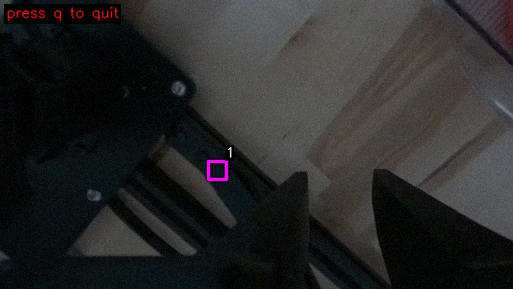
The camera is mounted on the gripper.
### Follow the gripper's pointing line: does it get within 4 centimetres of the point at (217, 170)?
nope

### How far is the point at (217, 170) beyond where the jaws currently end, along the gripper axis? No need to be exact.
11 centimetres

